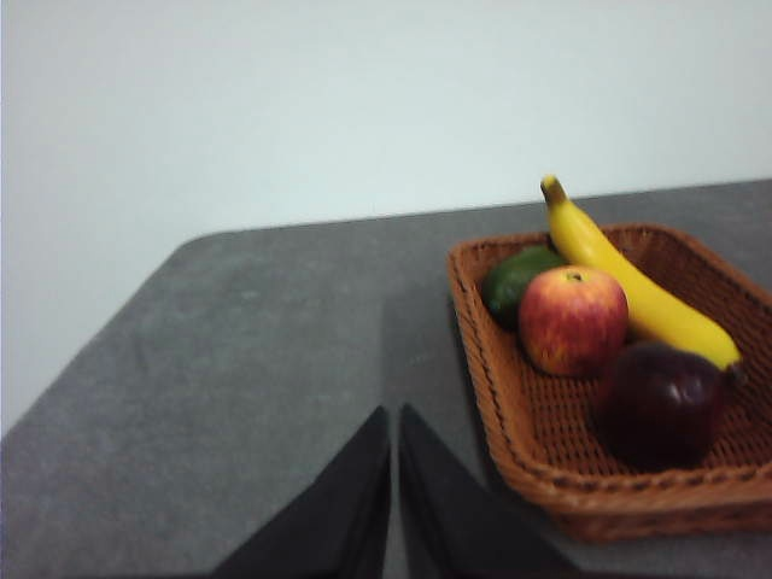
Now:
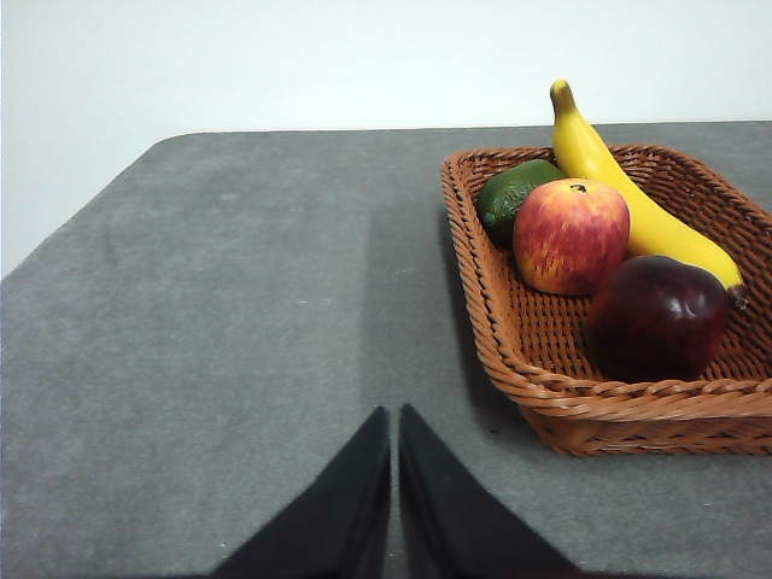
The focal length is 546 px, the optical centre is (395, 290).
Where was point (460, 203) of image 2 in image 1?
[464, 294]
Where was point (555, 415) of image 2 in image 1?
[567, 511]
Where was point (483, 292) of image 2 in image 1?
[490, 387]
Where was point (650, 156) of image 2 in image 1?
[644, 233]
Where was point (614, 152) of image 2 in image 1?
[608, 233]
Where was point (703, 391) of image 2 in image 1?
[705, 479]
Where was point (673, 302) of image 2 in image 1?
[671, 389]
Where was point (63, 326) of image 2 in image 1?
[100, 437]
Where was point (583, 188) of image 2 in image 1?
[579, 277]
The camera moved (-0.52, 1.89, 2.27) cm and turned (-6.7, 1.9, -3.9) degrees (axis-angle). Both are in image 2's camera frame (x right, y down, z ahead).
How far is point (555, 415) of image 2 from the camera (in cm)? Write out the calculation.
In image 1: (567, 511)
Lens distortion: small
Without the rotation = (567, 511) rotated by (6.7, -1.9, 3.9) degrees = (528, 448)
Shift in y = 448 - 415 = 33 px
Pixels from centre = 448 - 290 = 158 px
Depth = (focal length * move down - pixels from centre * move ahead) / shift = (546 * 1.89 - 158 * 2.27) / 33 = (1031.94 - 358.66) / 33 = 673.28 / 33 = 20.4 cm
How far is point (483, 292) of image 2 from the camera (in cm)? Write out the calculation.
In image 1: (490, 387)
Lens distortion: small
Without the rotation = (490, 387) rotated by (6.7, -1.9, 3.9) degrees = (466, 327)
Shift in y = 327 - 292 = 35 px
Pixels from centre = 327 - 290 = 37 px
Depth = (focal length * move down - pixels from centre * move ahead) / shift = (546 * 1.89 - 37 * 2.27) / 35 = (1031.94 - 83.99) / 35 = 947.95 / 35 = 27.1 cm
